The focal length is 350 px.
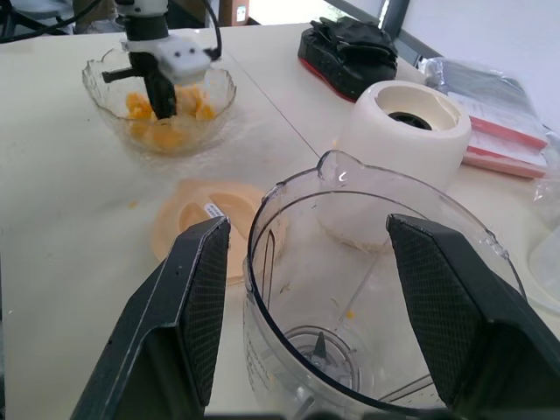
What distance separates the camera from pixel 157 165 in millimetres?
417

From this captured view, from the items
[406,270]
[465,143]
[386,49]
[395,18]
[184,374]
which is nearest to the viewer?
[184,374]

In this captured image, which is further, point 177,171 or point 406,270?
point 177,171

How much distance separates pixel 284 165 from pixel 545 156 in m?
0.425

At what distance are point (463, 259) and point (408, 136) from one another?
9.11 inches

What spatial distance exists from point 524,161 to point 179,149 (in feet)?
1.558

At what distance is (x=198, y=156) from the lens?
0.438 metres

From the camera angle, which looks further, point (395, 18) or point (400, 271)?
point (395, 18)

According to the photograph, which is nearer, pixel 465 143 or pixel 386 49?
pixel 465 143

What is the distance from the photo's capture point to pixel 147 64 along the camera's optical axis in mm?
341

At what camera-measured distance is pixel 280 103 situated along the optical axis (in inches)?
22.53

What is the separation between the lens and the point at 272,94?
1.947ft

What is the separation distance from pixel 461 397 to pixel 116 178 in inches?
15.76

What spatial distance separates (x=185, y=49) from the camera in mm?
332

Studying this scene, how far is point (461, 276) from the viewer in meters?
0.064

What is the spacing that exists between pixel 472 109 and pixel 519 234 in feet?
0.725

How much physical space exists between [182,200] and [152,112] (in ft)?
0.439

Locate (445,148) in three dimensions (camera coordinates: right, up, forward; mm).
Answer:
(141, 51, 285)

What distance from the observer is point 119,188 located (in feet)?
1.248

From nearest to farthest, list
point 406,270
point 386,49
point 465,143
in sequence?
1. point 406,270
2. point 465,143
3. point 386,49

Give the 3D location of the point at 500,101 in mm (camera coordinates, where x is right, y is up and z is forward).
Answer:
(383, 187, 585)

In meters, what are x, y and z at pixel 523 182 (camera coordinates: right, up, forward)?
(0.362, 0.040, 0.500)

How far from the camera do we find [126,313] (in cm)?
6.1
